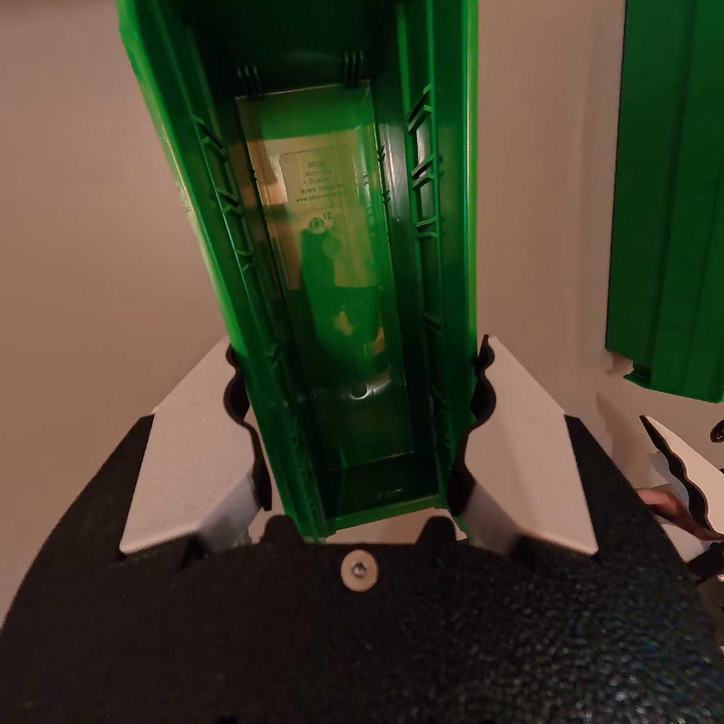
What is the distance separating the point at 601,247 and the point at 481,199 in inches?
4.79

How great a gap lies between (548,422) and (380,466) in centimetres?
15.8

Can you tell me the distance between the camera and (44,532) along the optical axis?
292mm

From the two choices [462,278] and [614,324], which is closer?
[462,278]

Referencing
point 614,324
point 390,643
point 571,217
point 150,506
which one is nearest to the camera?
point 390,643

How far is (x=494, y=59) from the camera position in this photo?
0.684 feet

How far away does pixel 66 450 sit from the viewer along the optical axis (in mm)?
266

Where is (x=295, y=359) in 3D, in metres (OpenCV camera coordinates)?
(-0.041, -0.001, 0.186)

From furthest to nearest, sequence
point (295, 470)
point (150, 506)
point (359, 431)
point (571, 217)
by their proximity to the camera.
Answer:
point (571, 217), point (359, 431), point (295, 470), point (150, 506)

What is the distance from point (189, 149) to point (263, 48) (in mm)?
75

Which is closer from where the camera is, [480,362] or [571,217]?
[480,362]

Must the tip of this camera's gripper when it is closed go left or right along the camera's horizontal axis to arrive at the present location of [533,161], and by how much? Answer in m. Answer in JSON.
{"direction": "right", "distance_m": 0.132}

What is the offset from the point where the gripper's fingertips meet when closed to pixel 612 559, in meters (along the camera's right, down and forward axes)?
(0.046, 0.050, -0.097)

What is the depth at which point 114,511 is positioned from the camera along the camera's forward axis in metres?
0.062

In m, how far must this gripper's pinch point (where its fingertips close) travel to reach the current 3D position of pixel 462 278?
0.054

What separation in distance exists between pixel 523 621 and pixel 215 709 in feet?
0.140

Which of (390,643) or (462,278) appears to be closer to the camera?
(390,643)

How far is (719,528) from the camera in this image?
0.225m

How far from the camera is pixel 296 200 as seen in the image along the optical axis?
171 mm

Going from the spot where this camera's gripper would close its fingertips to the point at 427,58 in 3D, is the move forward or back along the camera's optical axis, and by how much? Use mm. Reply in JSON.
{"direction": "back", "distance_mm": 41}

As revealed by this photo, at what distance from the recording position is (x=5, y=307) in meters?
0.222

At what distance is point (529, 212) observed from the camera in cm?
24.8

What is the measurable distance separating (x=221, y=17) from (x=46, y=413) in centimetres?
30.5

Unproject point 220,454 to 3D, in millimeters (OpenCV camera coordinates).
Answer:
(-35, 23, 74)

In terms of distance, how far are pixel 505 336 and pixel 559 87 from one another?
0.611 feet

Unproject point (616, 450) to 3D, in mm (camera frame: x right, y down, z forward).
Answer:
(297, 103, 354)

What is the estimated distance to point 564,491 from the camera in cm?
6.6
